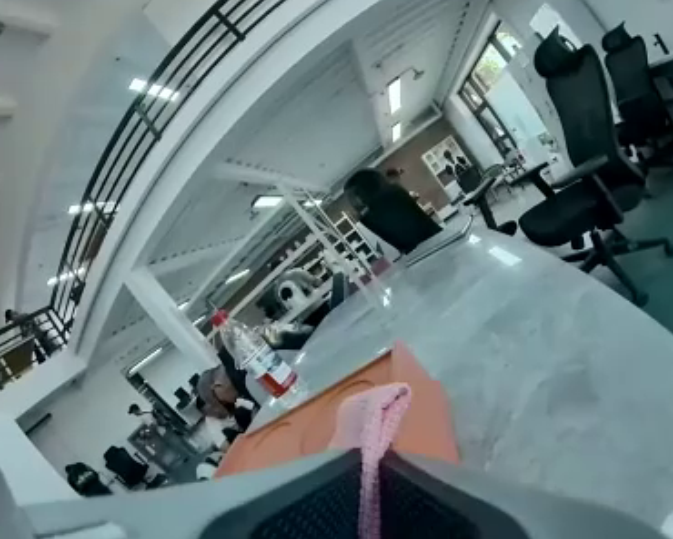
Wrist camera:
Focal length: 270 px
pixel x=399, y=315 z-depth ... 51.6 cm.
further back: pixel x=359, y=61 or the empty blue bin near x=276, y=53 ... No empty blue bin visible.
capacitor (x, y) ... Capacitor not found.
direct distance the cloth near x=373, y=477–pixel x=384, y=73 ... 445.9 cm.
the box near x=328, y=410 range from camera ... 22.5 cm.
